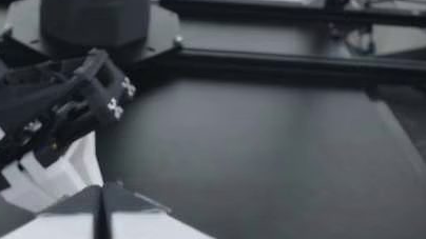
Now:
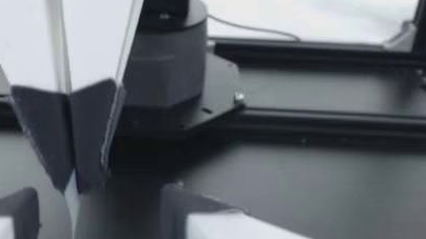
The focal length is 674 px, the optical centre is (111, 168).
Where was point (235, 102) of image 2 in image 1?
[175, 43]
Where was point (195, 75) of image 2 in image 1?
[141, 20]
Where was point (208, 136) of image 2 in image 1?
[152, 72]
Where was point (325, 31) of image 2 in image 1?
out of view
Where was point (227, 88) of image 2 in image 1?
[168, 33]
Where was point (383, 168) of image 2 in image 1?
[293, 97]
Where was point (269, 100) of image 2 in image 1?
[204, 44]
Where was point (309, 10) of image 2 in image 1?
out of view
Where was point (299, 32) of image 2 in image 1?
out of view
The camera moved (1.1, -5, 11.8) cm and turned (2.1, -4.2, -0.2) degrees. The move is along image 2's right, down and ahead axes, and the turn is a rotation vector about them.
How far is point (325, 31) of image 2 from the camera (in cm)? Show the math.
Match in image 1: out of view, so can't triangulate
Estimated depth ≈ 81.6 cm
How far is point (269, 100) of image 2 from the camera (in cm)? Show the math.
Match in image 1: (204, 44)
Lens distortion: small
Corrected for the turn = (204, 44) rotated by (-2.1, 4.2, 0.2) degrees = (255, 68)
Shift in y = 68 − 100 = -32 px
Pixels from centre = 68 − 168 = -100 px
Depth = (focal length × move down − pixels from centre × move ahead) / shift = (674 × (-5) − (-100) × 11.8) / (-32) = (-3370 − (-1180)) / (-32) = -2190 / (-32) = 68.4 cm
